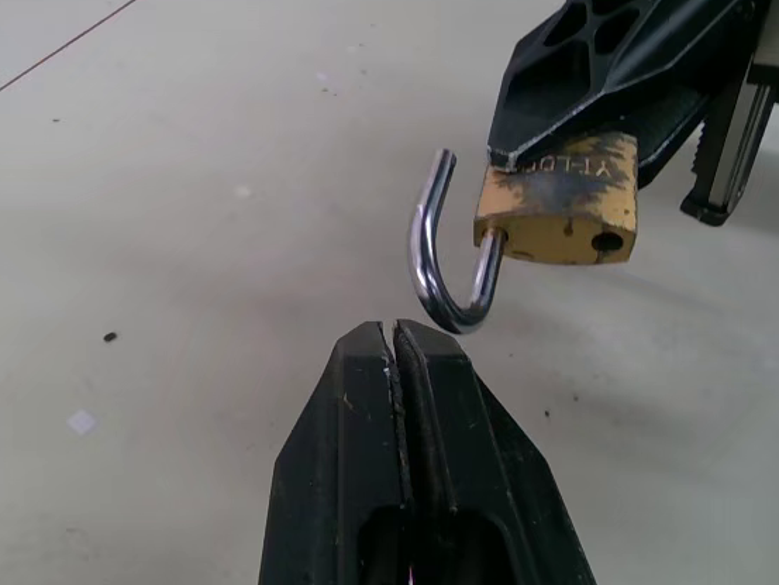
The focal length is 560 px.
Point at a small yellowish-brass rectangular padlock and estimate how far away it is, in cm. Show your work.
Position in the image: (566, 209)
Edges: (481, 198), (636, 198)
Apparent span = 636 - 481 = 155 px
Real span ≈ 2.4 cm
Depth = focal length · real span / apparent span = 560 · 2.4 / 155 = 8.7 cm
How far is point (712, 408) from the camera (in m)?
0.165
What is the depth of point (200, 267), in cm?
16.4
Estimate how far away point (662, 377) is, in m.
0.168
